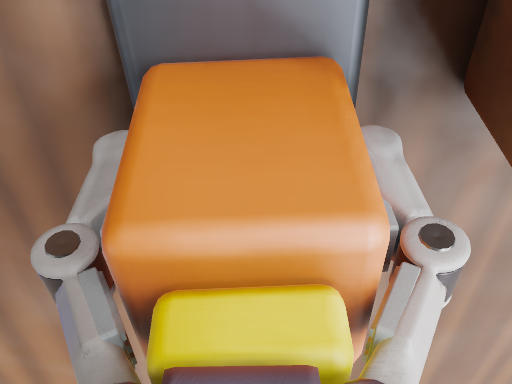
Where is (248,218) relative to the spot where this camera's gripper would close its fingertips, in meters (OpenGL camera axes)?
(0.000, -0.010, 0.044)

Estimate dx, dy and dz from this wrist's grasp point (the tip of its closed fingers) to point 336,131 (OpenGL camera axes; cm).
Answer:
(1.7, 0.6, 2.9)

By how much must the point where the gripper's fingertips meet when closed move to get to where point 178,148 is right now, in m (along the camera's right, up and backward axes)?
(-0.013, 0.002, 0.031)

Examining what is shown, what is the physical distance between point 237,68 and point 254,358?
65 mm

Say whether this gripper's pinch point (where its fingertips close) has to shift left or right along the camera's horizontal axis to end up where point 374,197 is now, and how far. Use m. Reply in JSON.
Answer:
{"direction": "right", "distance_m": 0.021}

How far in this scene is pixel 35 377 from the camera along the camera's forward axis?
9.99 inches

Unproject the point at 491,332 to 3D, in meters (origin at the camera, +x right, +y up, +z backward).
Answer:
(0.115, -0.069, -0.234)

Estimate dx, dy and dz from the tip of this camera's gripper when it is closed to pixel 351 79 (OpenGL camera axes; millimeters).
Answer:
(26, 22, -1)

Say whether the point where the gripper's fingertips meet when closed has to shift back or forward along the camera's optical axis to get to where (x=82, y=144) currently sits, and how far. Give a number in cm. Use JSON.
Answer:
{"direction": "forward", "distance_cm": 2.7}

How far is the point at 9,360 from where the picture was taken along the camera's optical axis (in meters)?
0.24

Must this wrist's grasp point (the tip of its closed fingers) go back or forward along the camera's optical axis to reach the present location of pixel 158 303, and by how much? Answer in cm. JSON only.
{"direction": "back", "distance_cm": 4.2}

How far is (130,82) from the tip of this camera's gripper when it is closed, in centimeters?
3.7

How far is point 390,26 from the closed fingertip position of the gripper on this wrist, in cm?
5.2

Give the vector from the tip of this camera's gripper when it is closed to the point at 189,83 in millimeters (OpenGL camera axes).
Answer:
(-13, 18, 15)

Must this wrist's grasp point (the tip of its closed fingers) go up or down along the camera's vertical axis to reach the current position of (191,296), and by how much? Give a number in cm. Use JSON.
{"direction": "down", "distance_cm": 2.3}

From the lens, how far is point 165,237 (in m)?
0.07

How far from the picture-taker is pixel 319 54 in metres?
0.12

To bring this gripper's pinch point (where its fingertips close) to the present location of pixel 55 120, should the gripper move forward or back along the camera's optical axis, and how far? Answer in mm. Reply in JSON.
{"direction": "forward", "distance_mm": 21}

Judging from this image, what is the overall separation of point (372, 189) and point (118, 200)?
0.140ft

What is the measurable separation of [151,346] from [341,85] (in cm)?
6.5
